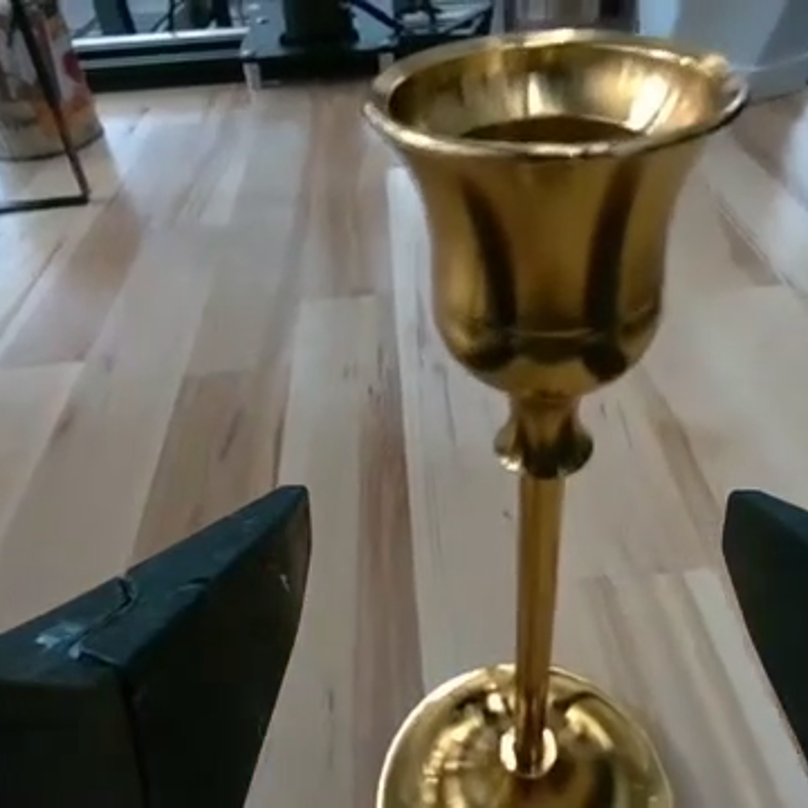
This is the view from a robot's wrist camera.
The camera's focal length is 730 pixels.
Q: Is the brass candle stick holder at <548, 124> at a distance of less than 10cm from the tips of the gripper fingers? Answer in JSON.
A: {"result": true}
